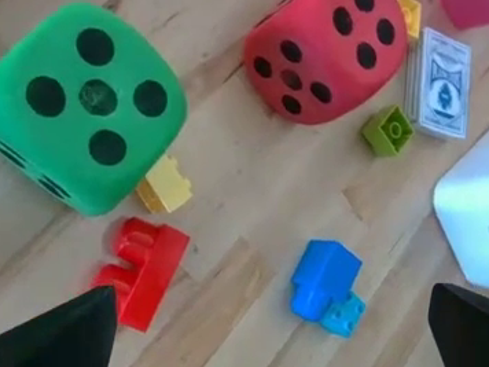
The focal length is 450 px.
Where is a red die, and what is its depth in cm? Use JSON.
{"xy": [326, 48], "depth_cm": 26.7}
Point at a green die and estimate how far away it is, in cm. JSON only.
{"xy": [78, 103], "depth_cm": 19.8}
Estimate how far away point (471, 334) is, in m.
0.091
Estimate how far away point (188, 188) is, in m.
0.274
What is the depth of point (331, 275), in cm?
33.0
